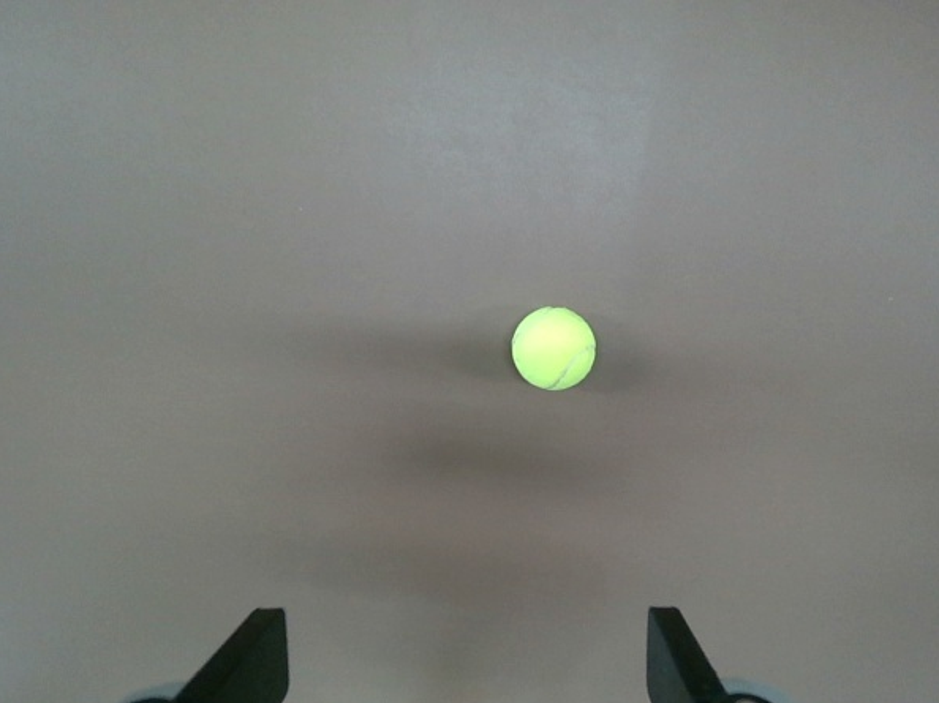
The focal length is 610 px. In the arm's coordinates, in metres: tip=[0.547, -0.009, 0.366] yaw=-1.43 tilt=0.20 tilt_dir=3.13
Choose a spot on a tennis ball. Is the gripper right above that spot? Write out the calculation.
Tennis ball: pixel (554, 343)
Going straight down, the gripper lands at: (507, 336)
Gap right in the image ≈ 0.037 m
Gap up in the image ≈ 0.004 m
Image right, in the arm's axes = (cos(yaw), sin(yaw)) = (cos(-1.43), sin(-1.43)) = (0.140, -0.990)
Image up, in the arm's axes = (-sin(yaw), cos(yaw)) = (0.990, 0.140)
Move = gap right × image right + gap up × image up = 0.037 × (0.140, -0.990) + 0.004 × (0.990, 0.140) = (0.009, -0.036) m
Target = tip + move = (0.547, -0.009) + (0.009, -0.036) = (0.556, -0.045) m
Length of the move = √(0.009² + (-0.036)²) = 0.037 m
Lined up (within 0.02 m)? 0.037 ≥ 0.02, so no
